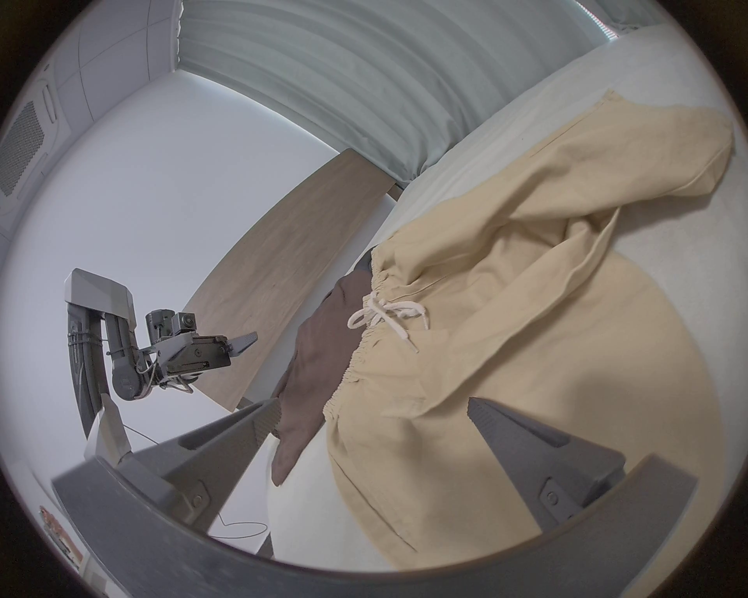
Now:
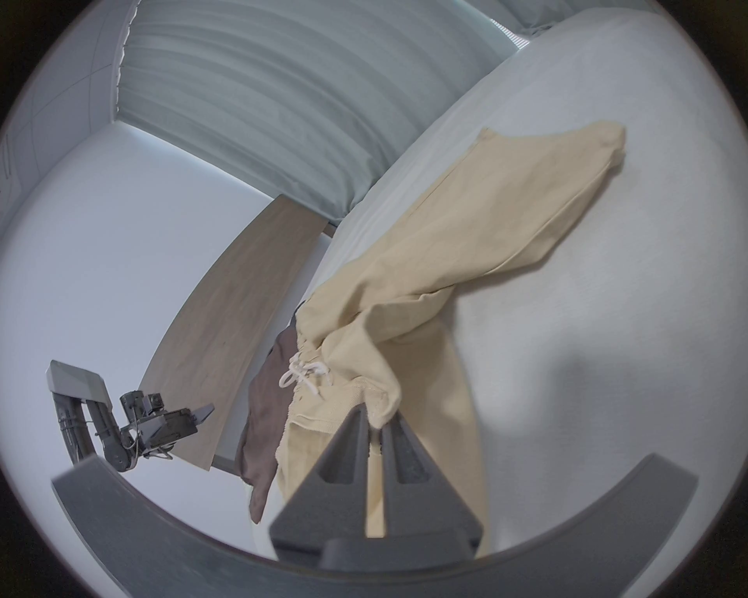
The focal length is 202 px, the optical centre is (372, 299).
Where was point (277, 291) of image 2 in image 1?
[335, 242]
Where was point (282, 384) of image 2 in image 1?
[350, 325]
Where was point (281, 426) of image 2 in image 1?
[338, 376]
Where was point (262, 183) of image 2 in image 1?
[330, 134]
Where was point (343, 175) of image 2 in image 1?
[418, 135]
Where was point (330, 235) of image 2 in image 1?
[395, 197]
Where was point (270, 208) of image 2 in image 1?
[337, 160]
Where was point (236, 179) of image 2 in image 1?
[303, 129]
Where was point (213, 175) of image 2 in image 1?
[279, 123]
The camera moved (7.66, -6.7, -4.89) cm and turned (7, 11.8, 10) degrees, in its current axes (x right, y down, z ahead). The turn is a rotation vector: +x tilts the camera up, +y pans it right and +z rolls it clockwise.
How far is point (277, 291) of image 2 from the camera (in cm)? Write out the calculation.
Match in image 1: (335, 242)
Lens distortion: small
With the camera's turn undone = (335, 242) rotated by (-7, -11.8, -10) degrees = (284, 276)
Disparity in y = 276 − 291 = -15 px
Pixels from centre = 276 − 299 = -23 px
Depth = (focal length × move down − pixels from centre × move ahead) ÷ disparity = (202 × (-6.7) − (-23) × (-4.89)) ÷ (-15) = (-1353.4 − 112.47) ÷ (-15) = -1465.87 ÷ (-15) = 97.7 cm
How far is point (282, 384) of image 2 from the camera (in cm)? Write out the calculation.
Match in image 1: (350, 325)
Lens distortion: too large to triangulate
Estimated depth ≈ 30.7 cm
